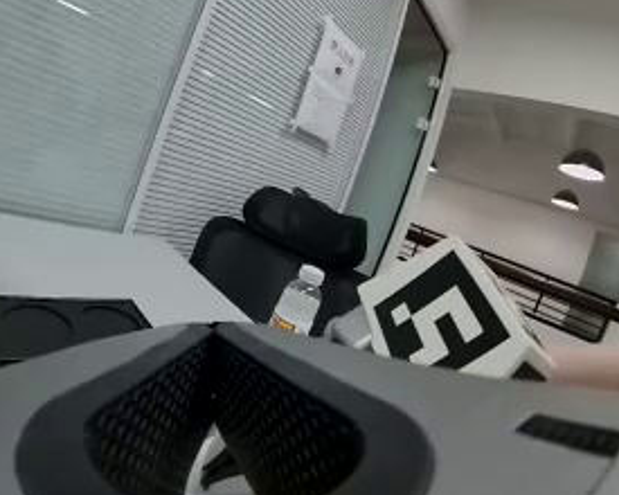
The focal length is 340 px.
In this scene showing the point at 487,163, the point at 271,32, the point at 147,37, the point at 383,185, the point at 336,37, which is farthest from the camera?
the point at 487,163

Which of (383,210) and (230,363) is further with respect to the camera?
(383,210)

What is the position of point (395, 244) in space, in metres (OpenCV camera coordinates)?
(0.635, -0.015, 2.647)

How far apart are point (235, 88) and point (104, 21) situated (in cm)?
48.4

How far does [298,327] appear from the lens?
0.587 metres

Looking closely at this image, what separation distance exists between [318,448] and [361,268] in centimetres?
265.3

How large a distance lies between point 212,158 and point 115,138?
35.0 cm

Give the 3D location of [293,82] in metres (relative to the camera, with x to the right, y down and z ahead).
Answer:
(-0.038, -0.625, 1.206)

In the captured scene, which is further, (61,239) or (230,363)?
(61,239)

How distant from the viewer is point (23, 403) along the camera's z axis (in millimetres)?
55

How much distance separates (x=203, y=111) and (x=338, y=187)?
3.045ft

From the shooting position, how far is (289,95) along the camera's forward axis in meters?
1.215

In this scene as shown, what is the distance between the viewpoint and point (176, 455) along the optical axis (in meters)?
0.095

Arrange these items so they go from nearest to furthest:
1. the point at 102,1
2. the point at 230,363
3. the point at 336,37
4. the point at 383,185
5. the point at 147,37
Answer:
the point at 230,363
the point at 102,1
the point at 147,37
the point at 336,37
the point at 383,185

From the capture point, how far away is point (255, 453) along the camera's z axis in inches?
3.91

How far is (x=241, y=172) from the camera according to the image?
119.1 cm

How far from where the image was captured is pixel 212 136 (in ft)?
3.344

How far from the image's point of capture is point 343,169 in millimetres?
1711

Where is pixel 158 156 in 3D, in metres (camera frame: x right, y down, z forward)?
(-0.437, -0.257, 0.902)

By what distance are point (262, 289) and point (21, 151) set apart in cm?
72.7

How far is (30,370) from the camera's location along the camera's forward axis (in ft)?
0.223

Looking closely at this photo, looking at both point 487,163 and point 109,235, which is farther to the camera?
point 487,163

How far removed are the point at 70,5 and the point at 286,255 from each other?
2.866 ft
